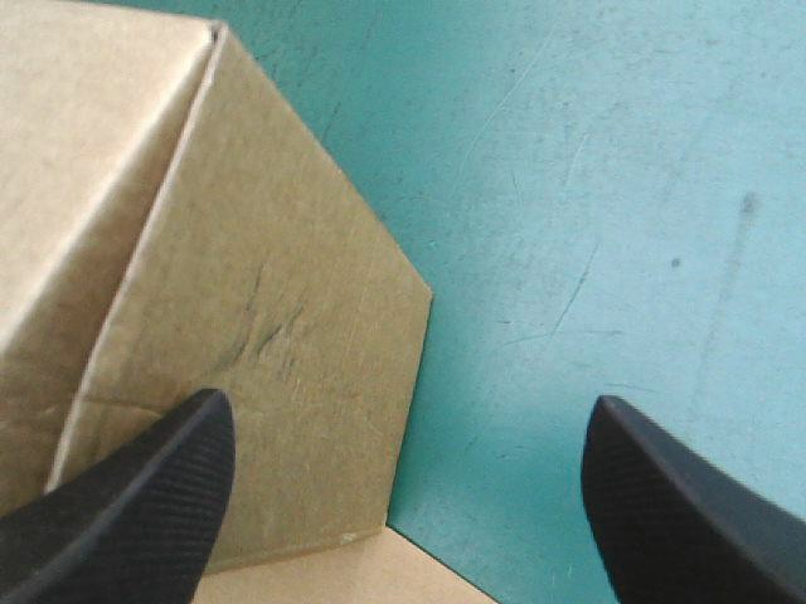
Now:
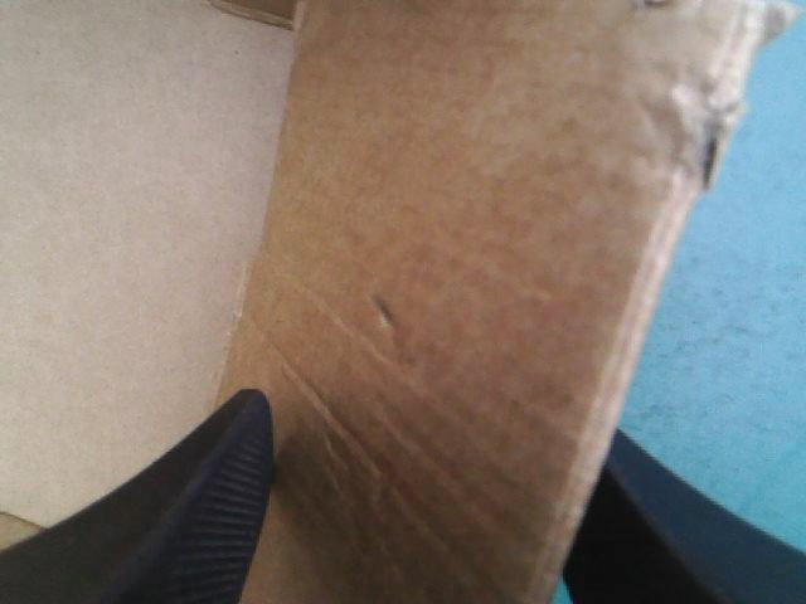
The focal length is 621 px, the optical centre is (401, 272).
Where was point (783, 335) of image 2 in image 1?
[700, 51]
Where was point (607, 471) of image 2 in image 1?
on the gripper
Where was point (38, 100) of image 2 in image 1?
out of view
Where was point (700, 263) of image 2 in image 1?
[644, 19]
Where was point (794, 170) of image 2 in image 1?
out of view
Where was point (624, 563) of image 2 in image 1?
on the gripper
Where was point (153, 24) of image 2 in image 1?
out of view
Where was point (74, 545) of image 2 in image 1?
on the gripper
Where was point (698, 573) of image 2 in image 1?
on the gripper
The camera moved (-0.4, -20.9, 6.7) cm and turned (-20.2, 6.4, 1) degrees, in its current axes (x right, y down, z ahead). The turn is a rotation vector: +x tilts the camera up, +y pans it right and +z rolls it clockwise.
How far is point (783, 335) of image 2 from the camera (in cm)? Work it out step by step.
Match in image 1: (700, 51)
Lens distortion: small
With the camera's turn undone = (700, 51) rotated by (20.2, -6.4, -1) degrees = (666, -230)
Parallax in y = -230 - 335 = -565 px
Pixels from centre = -230 - 272 = -502 px
Depth = (focal length * move down - pixels from centre * move ahead) / parallax = (621 * (-20.9) - (-502) * 6.7) / (-565) = (-12978.9 - (-3363.4)) / (-565) = -9615.5 / (-565) = 17.0 cm
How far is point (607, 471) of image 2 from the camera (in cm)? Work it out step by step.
Match in image 1: it moves with the camera, so can't triangulate
Depth by eye: about 9.1 cm
